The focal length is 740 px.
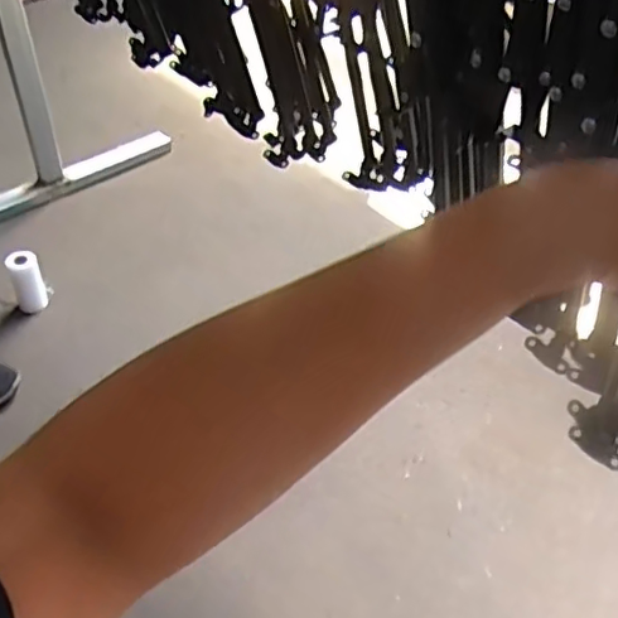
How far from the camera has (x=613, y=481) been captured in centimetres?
109.1

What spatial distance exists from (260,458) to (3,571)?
9.1 centimetres

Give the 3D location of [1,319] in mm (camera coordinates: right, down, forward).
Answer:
(-531, 19, 1271)

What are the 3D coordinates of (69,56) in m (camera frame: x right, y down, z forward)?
(-0.524, -0.554, 1.626)

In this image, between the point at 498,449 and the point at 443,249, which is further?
the point at 498,449

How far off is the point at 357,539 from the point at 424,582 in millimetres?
100

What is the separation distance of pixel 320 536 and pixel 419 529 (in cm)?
14.5

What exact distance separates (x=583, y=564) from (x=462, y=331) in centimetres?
88.2

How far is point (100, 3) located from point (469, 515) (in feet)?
2.703

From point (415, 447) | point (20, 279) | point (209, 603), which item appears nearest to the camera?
point (209, 603)

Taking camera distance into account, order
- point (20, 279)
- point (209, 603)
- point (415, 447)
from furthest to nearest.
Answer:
1. point (20, 279)
2. point (415, 447)
3. point (209, 603)

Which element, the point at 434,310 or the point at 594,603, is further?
the point at 594,603

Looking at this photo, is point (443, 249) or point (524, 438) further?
point (524, 438)

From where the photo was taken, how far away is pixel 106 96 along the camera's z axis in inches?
63.87

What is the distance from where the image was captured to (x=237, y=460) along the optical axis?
0.262 metres

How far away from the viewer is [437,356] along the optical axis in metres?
0.251

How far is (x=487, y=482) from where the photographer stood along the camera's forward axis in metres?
1.082

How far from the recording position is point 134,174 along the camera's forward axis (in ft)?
5.221

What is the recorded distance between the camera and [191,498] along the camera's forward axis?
0.840 ft

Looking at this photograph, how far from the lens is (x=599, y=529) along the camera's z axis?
1037 millimetres

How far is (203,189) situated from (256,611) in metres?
0.965

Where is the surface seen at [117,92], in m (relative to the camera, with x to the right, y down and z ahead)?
(-0.421, -0.476, 1.630)

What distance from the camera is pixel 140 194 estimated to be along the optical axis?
1.567 metres
